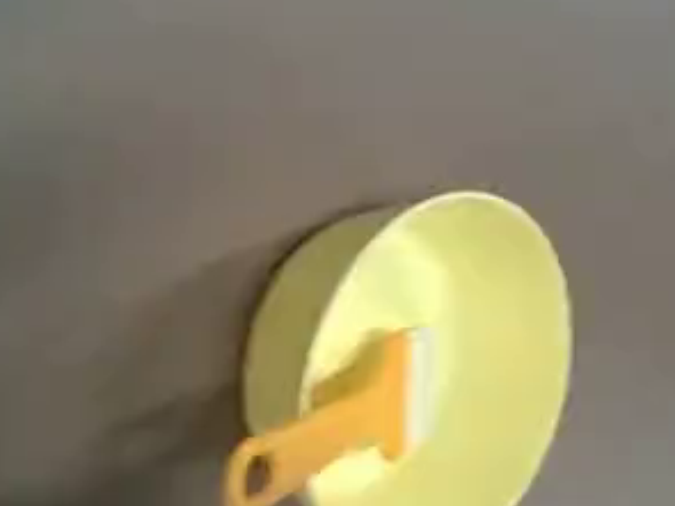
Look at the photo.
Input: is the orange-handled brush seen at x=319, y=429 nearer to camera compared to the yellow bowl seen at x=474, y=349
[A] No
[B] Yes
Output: B
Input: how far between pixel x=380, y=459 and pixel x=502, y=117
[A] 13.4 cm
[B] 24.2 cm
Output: A
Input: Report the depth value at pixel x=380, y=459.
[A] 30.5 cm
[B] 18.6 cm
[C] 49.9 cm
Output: A
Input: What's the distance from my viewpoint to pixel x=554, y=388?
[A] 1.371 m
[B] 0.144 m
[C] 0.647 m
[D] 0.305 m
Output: D
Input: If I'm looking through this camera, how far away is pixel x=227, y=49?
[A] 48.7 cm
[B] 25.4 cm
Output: B
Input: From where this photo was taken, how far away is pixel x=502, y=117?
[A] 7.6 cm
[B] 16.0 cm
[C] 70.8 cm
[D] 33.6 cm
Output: D
